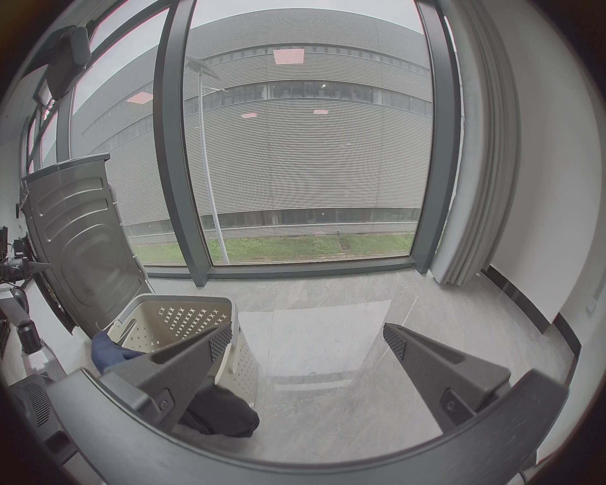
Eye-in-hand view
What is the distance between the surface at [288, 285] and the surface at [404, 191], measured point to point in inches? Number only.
35.1

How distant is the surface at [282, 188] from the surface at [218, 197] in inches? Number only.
14.3

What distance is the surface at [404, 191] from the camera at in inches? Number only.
34.4

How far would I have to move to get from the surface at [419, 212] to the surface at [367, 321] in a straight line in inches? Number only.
30.4

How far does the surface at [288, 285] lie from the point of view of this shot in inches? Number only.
37.2

